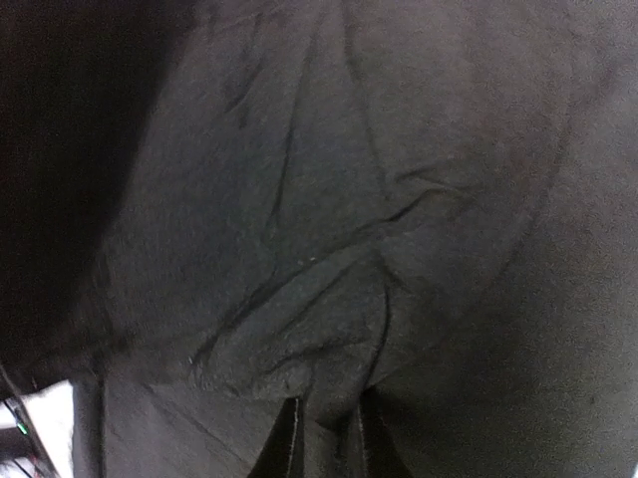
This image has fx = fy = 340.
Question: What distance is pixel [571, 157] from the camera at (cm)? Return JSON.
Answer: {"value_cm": 8.2}

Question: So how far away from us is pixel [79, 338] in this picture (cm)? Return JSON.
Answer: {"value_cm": 19.3}

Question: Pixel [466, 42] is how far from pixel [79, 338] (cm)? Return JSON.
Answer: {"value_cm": 27.3}

